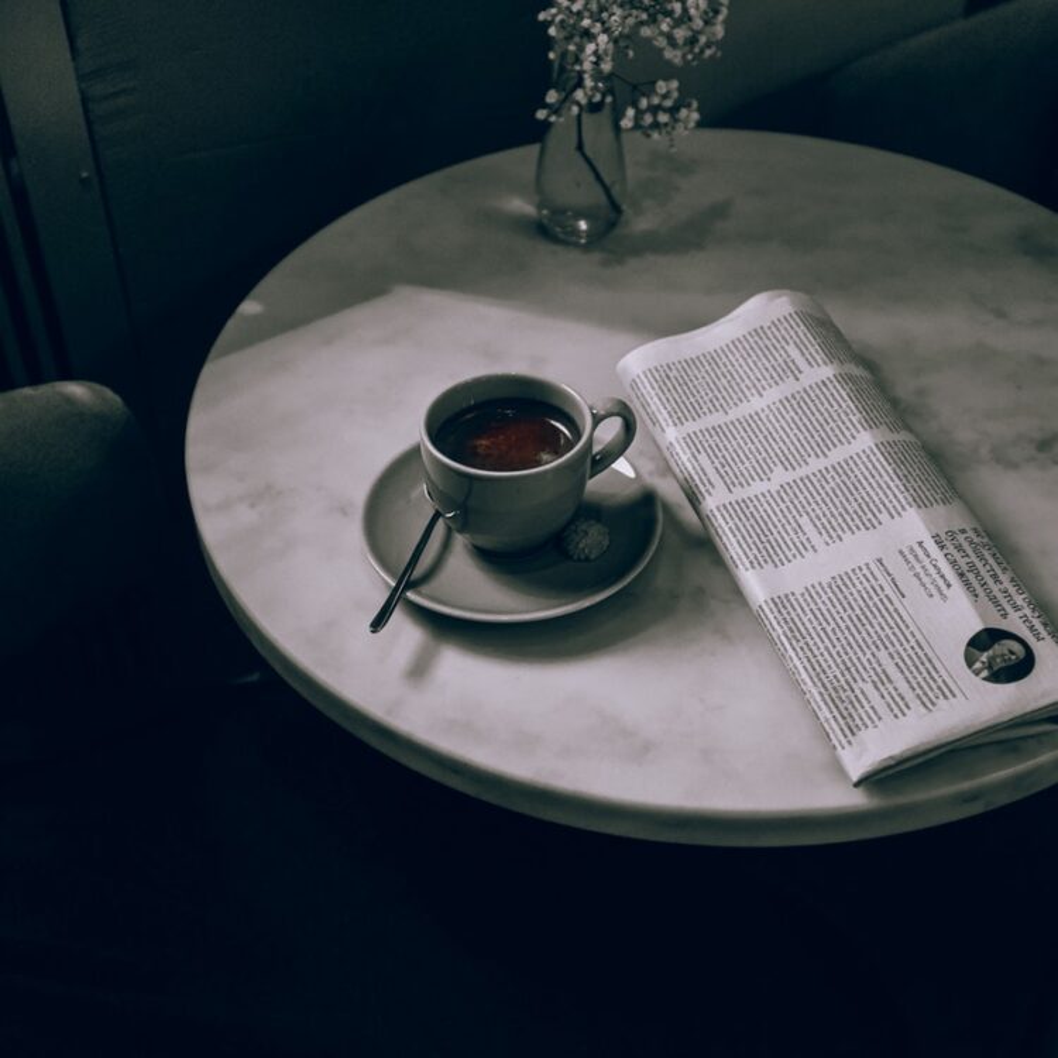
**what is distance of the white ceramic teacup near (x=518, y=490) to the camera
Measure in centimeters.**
About 88.7 cm.

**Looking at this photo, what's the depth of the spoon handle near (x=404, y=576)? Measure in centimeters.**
Roughly 91.2 cm from the viewpoint.

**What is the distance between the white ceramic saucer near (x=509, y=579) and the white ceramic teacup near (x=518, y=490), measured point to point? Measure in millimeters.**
They're about 59 mm apart.

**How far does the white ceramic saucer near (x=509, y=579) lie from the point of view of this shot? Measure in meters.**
That's 0.927 m.

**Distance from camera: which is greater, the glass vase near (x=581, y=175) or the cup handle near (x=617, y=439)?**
The farther one is the glass vase.

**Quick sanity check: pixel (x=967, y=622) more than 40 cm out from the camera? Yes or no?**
Yes.

